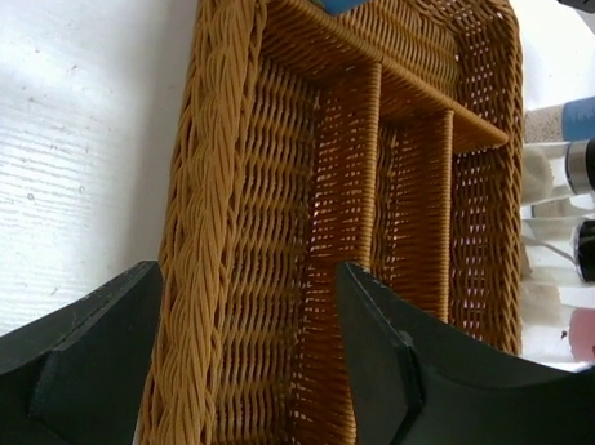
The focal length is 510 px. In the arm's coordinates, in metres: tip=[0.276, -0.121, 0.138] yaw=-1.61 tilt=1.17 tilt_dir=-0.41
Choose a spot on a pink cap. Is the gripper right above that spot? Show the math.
Pink cap: pixel (594, 334)
Going straight down, the gripper lands at: (88, 281)
Error right in the image ≈ 0.399 m
Error up in the image ≈ -0.040 m
Image right, in the arm's axes = (cos(yaw), sin(yaw)) = (cos(-1.61), sin(-1.61)) = (-0.039, -0.999)
Image up, in the arm's axes = (-sin(yaw), cos(yaw)) = (0.999, -0.039)
Move = error right · image right + error up · image up = 0.399 · (-0.039, -0.999) + (-0.040) · (0.999, -0.039) = (-0.056, -0.397) m
Goal = tip + move = (0.276, -0.121) + (-0.056, -0.397) = (0.220, -0.518) m
Length of the move = √((-0.056)² + (-0.397)²) = 0.401 m
Lined up (within 0.02 m)? 0.401 ≥ 0.02, so no
